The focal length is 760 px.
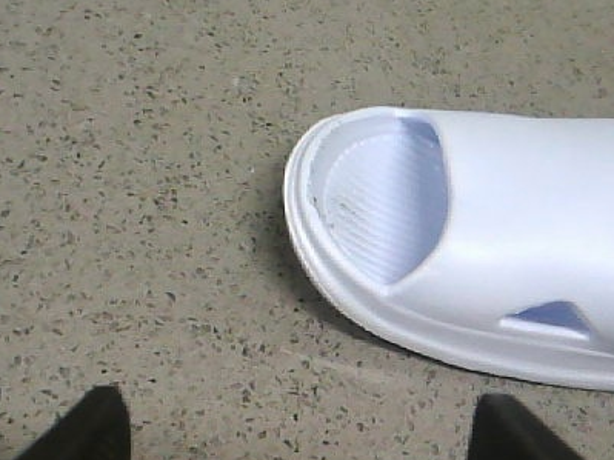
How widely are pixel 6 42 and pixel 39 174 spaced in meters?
0.057

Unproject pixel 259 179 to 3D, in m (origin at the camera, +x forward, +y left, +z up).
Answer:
(0.271, 0.017, 0.018)

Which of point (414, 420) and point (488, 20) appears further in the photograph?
point (488, 20)

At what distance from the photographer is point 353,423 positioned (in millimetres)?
232

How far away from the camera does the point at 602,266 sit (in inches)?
9.10

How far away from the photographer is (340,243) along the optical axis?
0.757 feet

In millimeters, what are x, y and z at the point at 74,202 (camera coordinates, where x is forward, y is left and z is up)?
(241, 74, 9)

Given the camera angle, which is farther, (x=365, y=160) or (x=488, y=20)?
(x=488, y=20)

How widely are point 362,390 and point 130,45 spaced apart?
153 millimetres

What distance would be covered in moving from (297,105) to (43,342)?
0.445 ft

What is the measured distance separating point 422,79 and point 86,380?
0.196m

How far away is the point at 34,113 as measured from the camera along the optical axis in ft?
0.835

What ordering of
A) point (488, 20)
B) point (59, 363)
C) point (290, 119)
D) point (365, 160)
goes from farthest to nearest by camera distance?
point (488, 20), point (290, 119), point (365, 160), point (59, 363)

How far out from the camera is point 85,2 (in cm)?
28.9

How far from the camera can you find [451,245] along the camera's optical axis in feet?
0.748

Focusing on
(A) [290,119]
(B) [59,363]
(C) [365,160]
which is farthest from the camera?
(A) [290,119]

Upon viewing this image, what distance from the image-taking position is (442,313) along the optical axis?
231mm

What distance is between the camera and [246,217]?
0.261 metres

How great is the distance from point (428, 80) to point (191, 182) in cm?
12.7

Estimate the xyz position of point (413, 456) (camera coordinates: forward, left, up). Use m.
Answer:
(0.233, -0.032, -0.069)

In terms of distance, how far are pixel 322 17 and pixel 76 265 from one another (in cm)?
16.4

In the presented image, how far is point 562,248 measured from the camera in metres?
0.232

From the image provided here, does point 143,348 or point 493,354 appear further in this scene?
point 493,354
